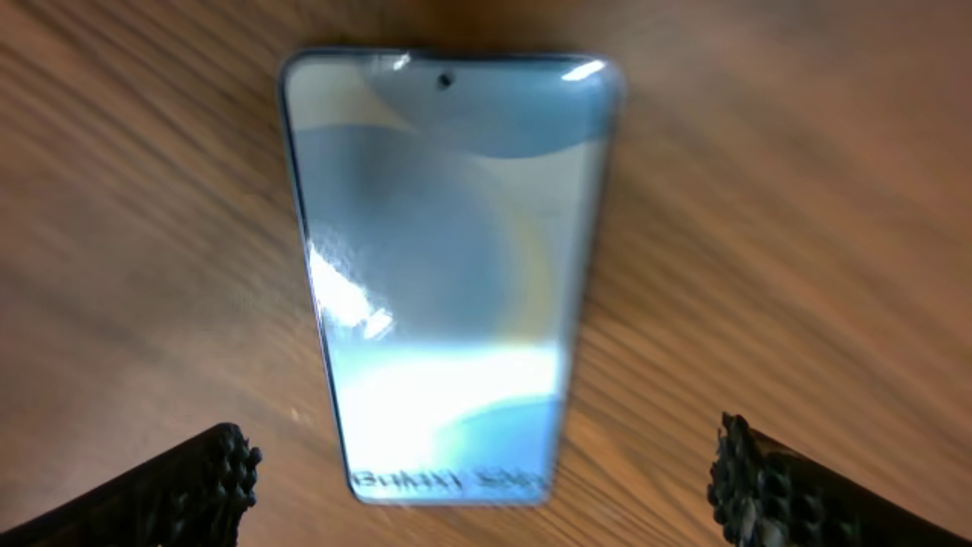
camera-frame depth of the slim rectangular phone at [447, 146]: 11.7 cm
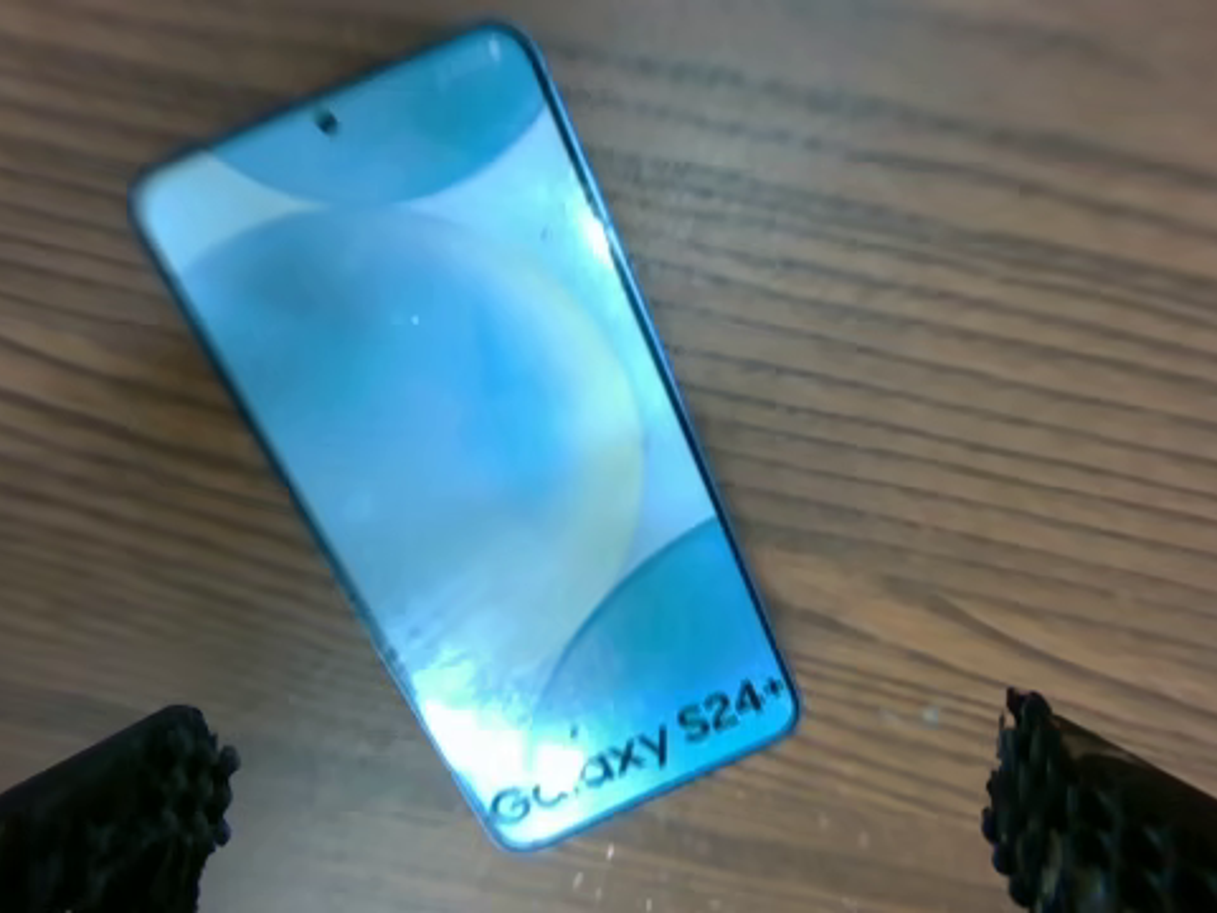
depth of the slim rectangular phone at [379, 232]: 14.4 cm
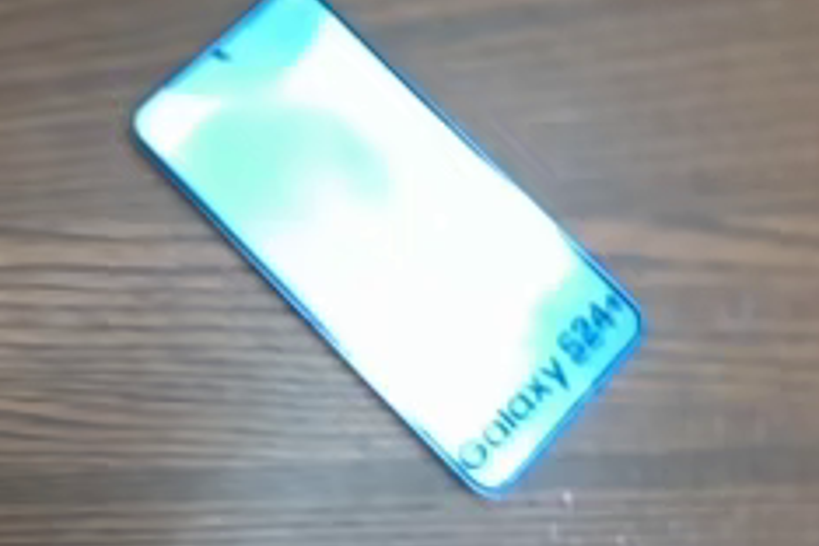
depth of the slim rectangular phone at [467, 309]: 34.2 cm
